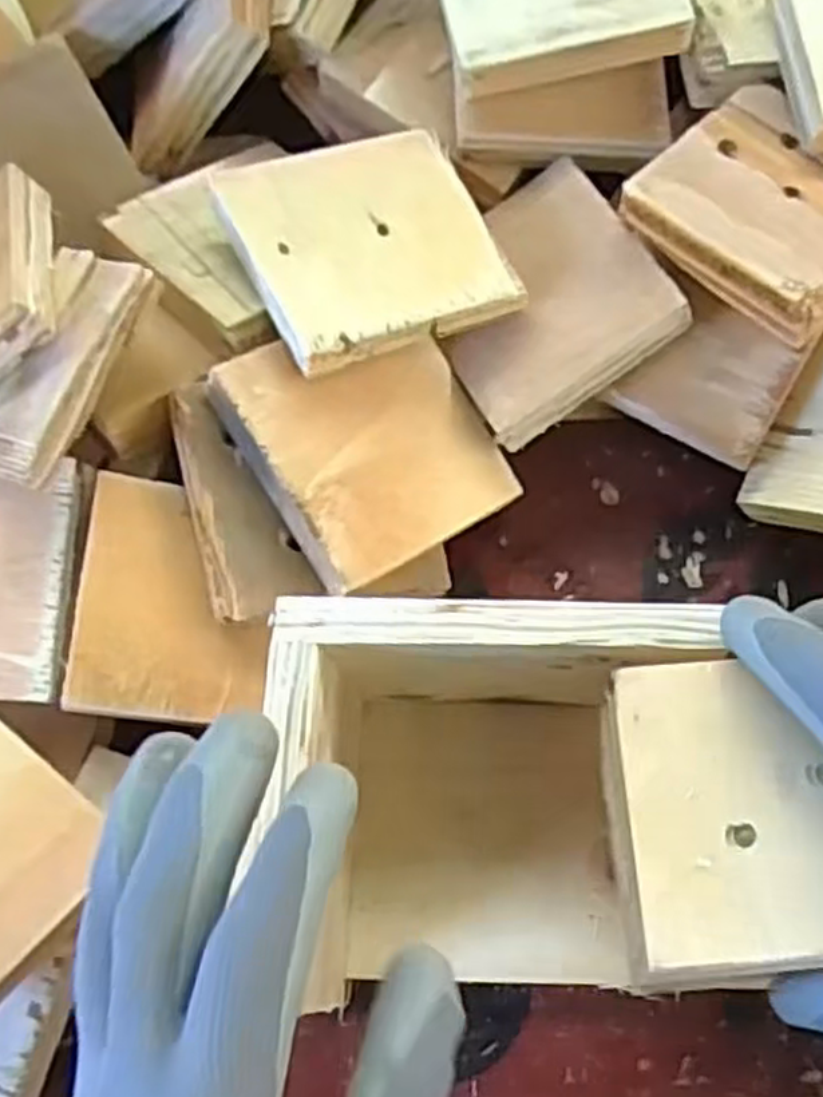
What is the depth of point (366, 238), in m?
0.359
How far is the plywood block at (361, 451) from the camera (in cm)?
36.8
